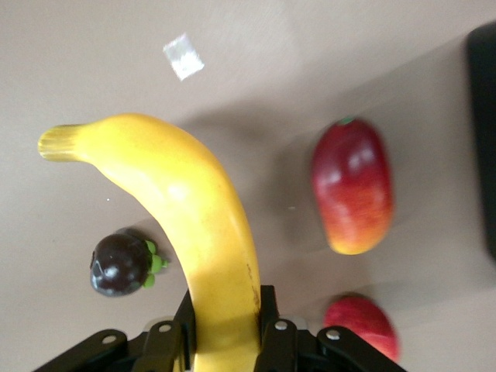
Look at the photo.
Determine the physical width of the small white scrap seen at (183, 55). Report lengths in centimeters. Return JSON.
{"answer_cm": 2.5}

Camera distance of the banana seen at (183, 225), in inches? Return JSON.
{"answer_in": 4.7}

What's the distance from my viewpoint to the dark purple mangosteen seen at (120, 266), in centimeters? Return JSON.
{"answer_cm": 28.1}

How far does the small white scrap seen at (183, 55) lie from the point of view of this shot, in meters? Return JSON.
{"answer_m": 0.251}

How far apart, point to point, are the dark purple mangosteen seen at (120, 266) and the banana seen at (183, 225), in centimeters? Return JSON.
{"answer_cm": 19.6}

